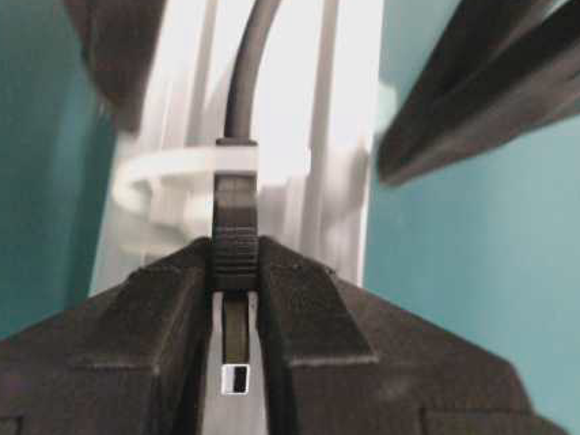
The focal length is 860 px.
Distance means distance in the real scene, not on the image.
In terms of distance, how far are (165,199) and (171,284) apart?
0.260ft

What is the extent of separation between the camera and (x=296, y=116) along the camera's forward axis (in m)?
0.217

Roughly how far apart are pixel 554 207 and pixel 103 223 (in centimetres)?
12.1

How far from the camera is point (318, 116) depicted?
0.716 ft

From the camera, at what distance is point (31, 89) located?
228 millimetres

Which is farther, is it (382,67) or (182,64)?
(382,67)

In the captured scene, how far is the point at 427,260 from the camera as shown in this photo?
0.229m

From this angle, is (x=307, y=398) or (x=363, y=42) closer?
(x=307, y=398)

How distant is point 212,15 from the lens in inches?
8.81

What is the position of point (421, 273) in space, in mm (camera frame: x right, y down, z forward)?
(34, 14, 227)

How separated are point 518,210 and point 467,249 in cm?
1.9

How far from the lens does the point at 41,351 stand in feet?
0.296

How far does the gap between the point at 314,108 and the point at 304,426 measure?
0.150 meters

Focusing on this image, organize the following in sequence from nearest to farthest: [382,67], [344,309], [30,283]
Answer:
1. [344,309]
2. [30,283]
3. [382,67]

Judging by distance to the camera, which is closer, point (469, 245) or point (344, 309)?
point (344, 309)

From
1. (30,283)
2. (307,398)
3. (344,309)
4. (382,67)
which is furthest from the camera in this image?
(382,67)

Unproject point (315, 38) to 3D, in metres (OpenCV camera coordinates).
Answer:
(0.007, -0.046, 0.224)

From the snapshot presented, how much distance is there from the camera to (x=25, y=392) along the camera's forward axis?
0.262 ft

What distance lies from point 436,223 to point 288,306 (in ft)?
0.429

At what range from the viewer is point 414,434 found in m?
0.075

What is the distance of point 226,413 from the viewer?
0.186 meters

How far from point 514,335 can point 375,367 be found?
14.8cm

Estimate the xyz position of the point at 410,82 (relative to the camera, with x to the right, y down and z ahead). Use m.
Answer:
(0.034, -0.038, 0.246)
